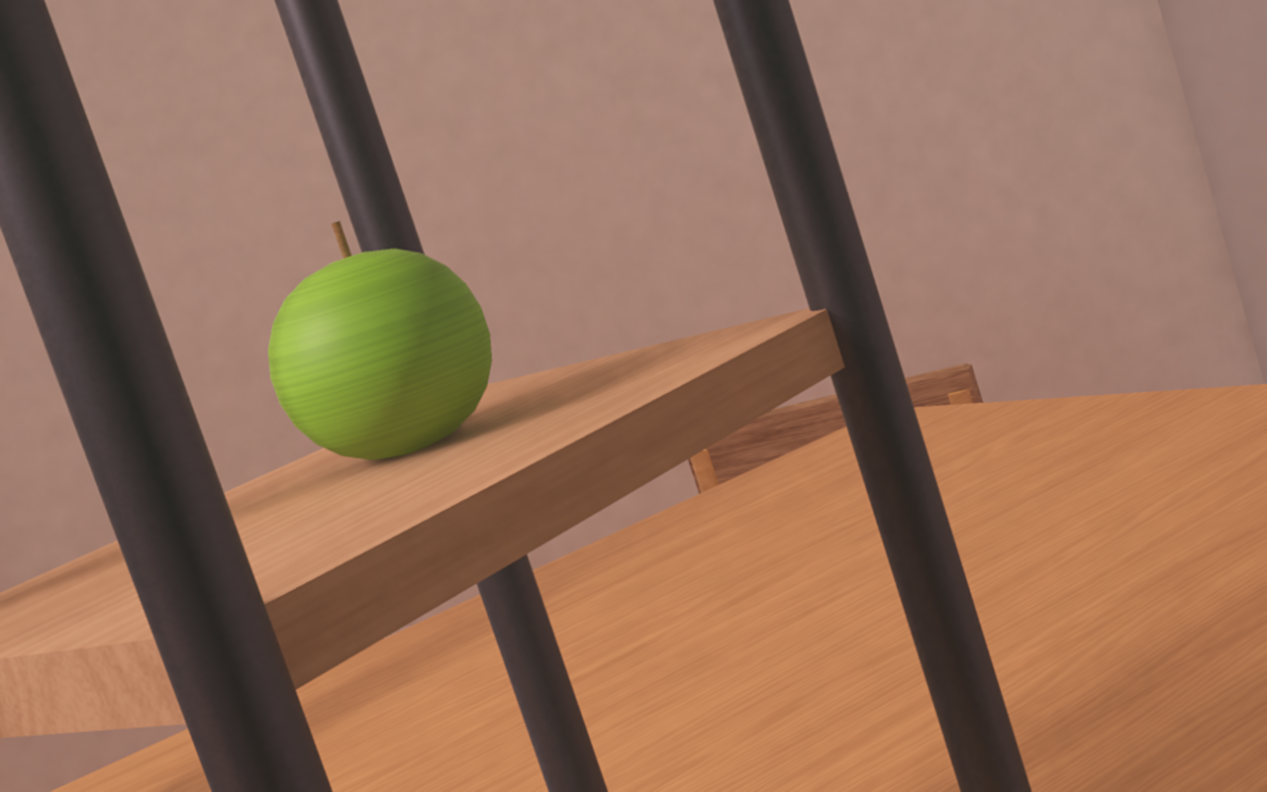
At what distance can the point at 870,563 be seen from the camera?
1.12 m

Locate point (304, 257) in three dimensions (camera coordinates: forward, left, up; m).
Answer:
(3.637, 0.688, 0.289)

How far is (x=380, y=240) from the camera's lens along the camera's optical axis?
59.5 cm

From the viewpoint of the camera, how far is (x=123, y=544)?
1.020 ft

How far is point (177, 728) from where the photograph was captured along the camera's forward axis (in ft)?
11.77

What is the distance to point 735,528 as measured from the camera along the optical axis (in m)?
1.34

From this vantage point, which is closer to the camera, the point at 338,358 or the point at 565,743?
the point at 338,358

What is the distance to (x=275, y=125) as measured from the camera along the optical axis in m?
3.61

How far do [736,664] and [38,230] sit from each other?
0.74 m

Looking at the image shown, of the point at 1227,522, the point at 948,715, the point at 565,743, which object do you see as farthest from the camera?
the point at 1227,522

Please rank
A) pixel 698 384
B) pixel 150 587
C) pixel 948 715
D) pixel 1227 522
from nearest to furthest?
pixel 150 587 → pixel 698 384 → pixel 948 715 → pixel 1227 522

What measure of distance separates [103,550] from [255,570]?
0.14m

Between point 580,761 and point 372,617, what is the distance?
0.943ft

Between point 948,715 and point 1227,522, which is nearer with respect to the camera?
point 948,715

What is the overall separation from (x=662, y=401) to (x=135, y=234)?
3278 mm

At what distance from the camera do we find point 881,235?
4038 mm

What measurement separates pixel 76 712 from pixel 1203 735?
19.67 inches

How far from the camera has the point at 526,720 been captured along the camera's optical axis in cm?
62.3

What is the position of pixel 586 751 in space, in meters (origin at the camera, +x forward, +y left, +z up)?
(0.624, 0.017, -0.128)

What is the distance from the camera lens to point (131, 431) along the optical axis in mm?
305

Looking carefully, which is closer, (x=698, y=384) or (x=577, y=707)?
(x=698, y=384)

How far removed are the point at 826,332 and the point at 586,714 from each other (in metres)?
0.55

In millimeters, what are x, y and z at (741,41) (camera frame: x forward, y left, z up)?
(489, -30, 100)
